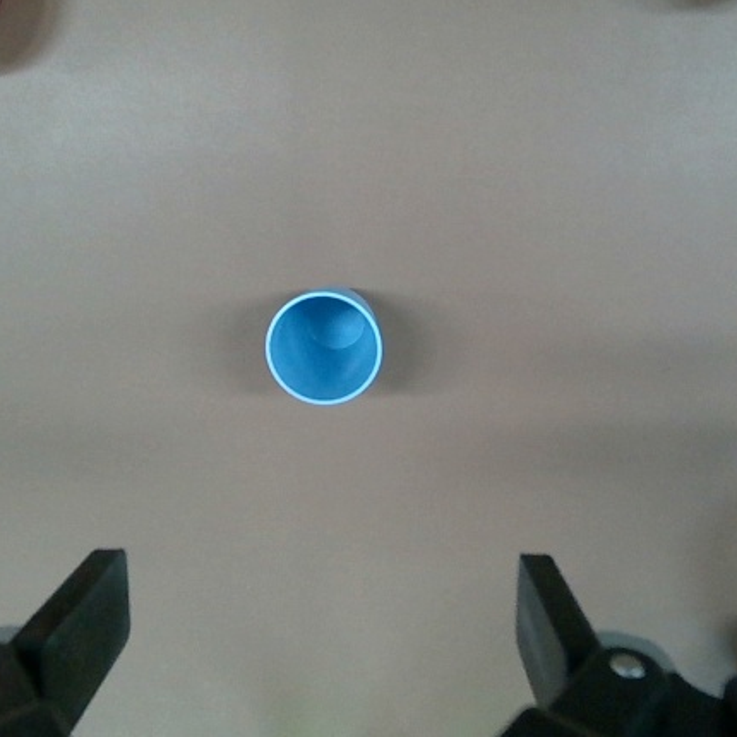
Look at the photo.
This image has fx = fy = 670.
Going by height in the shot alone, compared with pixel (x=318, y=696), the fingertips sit higher.
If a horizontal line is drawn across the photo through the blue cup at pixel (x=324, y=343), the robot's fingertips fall below it.
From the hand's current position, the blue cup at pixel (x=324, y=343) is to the left.
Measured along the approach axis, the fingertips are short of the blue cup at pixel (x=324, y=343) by 39.5 cm.
